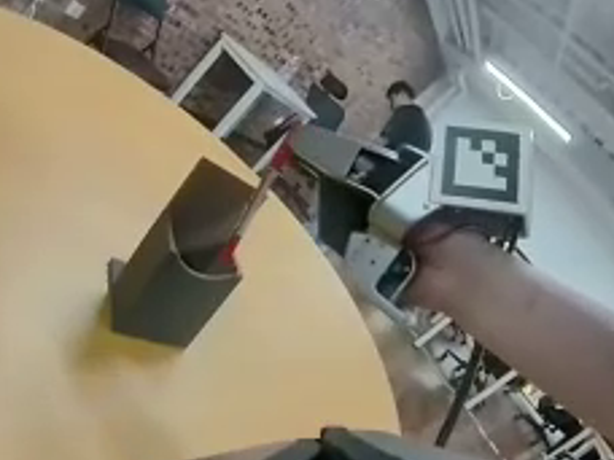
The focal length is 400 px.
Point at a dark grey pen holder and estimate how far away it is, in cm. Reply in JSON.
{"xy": [173, 270], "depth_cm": 33.0}
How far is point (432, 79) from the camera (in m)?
5.261
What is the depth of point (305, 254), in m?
0.825
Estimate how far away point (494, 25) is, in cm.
366.0
